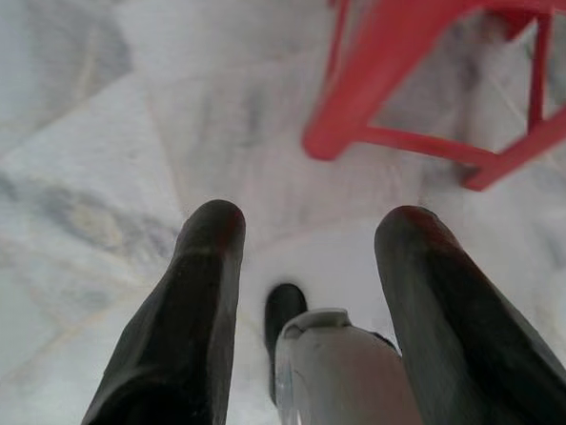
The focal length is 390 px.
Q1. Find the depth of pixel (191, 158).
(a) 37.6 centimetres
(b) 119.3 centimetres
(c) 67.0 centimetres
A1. c

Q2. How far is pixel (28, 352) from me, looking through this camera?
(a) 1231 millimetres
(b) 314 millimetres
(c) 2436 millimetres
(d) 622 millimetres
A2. d

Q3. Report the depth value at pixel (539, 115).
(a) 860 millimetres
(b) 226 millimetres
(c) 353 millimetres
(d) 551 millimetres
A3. d

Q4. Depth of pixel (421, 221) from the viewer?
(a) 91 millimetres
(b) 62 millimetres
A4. a

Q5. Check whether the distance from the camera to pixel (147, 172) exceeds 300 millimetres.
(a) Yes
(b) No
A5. a

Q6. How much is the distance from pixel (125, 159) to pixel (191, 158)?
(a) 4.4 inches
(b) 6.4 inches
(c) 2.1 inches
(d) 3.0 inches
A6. a

